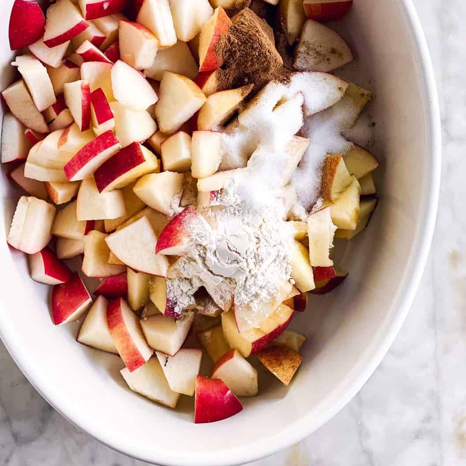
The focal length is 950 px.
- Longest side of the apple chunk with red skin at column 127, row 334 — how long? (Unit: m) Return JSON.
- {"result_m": 0.034}
